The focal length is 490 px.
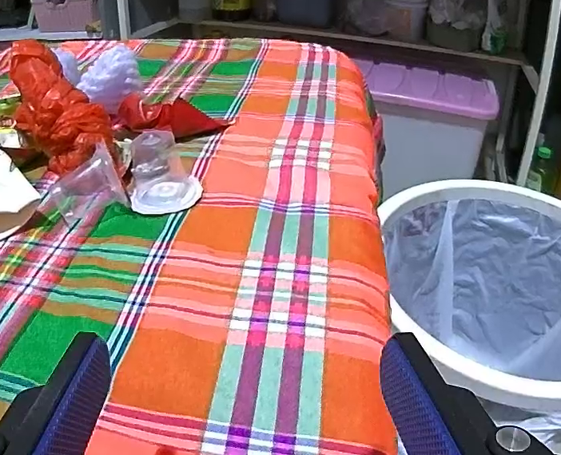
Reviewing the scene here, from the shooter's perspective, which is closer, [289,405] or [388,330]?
[289,405]

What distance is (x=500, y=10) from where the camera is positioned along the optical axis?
1087mm

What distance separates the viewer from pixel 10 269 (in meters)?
0.241

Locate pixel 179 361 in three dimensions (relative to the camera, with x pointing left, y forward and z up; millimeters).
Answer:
(42, 201, -57)

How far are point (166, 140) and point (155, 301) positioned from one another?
0.133 meters

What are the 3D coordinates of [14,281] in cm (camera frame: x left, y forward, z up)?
(14.1, 23.3, -2.9)

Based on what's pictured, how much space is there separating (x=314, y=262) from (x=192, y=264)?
0.208ft

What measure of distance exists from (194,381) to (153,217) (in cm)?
12.7

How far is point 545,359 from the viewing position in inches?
15.74

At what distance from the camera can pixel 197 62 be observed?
557 millimetres

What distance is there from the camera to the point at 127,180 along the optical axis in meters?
0.325

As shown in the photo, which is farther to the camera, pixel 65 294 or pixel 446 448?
pixel 65 294

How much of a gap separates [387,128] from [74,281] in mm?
962

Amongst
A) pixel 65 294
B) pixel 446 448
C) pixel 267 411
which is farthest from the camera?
pixel 65 294

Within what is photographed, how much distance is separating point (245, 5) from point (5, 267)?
1.253 metres

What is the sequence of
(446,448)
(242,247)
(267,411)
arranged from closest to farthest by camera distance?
1. (446,448)
2. (267,411)
3. (242,247)

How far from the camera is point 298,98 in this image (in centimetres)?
45.7

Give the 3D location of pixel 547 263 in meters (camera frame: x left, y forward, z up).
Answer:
(-0.256, 0.420, -0.035)

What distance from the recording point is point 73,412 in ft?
0.289

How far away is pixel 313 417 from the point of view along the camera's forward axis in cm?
18.3

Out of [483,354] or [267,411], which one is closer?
[267,411]

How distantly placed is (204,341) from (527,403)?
18.0 cm

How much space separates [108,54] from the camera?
377 millimetres
